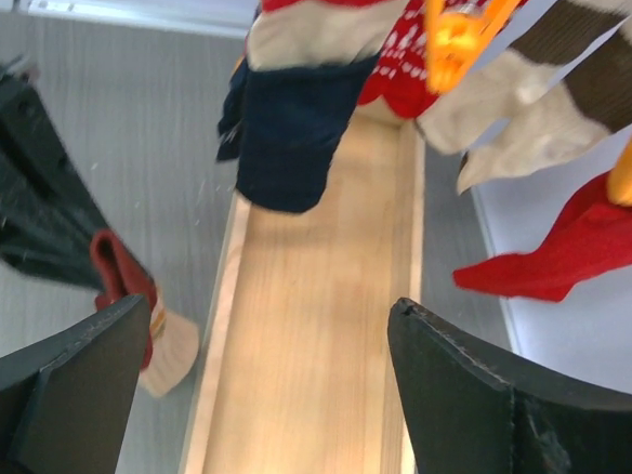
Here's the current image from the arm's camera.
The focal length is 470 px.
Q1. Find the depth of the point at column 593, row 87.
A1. 43.4 cm.

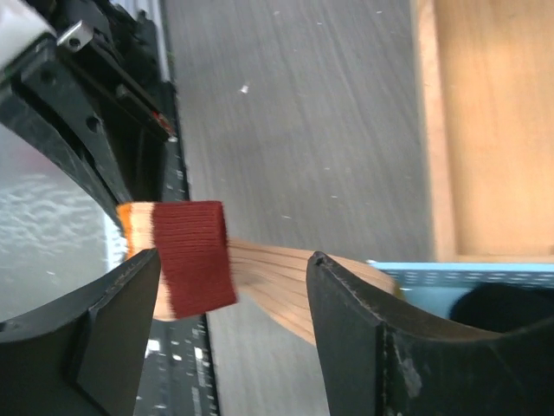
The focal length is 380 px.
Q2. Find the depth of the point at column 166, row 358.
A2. 42.3 cm.

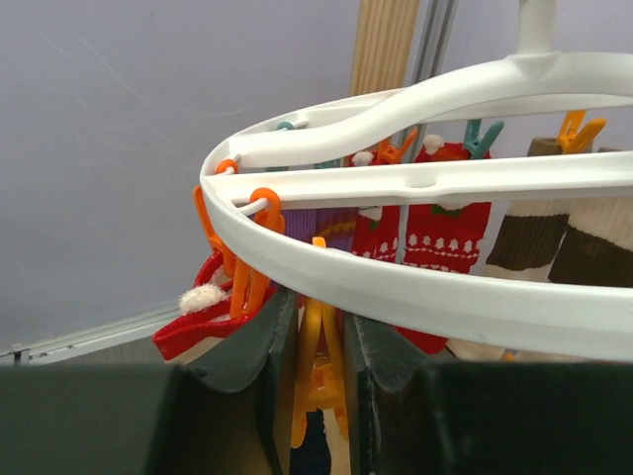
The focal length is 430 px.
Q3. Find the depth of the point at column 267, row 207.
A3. 17.1 cm.

